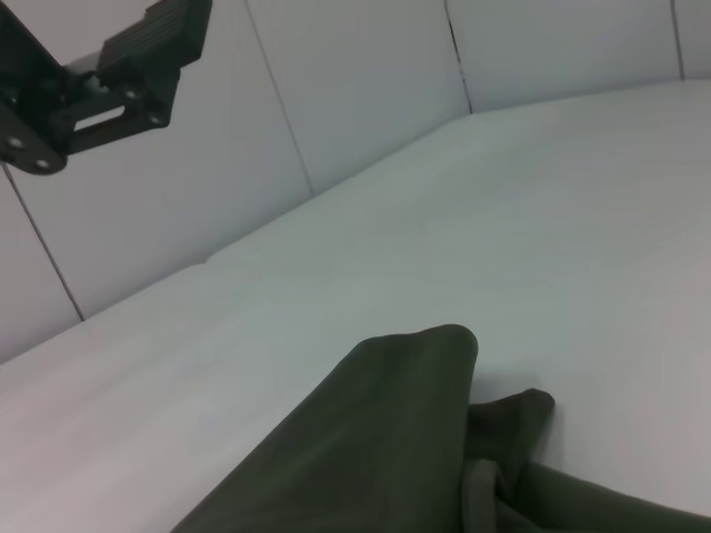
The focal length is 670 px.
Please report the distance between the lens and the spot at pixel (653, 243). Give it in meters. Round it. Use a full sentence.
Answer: Measured from the camera, the spot at pixel (653, 243) is 0.51 m away.
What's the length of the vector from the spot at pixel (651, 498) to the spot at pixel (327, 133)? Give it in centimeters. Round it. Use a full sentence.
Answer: The distance of the spot at pixel (651, 498) from the spot at pixel (327, 133) is about 84 cm.
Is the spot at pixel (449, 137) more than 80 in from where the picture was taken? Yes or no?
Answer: no
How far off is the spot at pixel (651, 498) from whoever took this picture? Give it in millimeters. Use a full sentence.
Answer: From the viewpoint of this photo, the spot at pixel (651, 498) is 283 mm away.
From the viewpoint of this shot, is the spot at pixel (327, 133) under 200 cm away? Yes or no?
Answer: yes
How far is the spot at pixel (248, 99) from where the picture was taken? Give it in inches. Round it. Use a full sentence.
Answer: The spot at pixel (248, 99) sits 37 in from the camera.
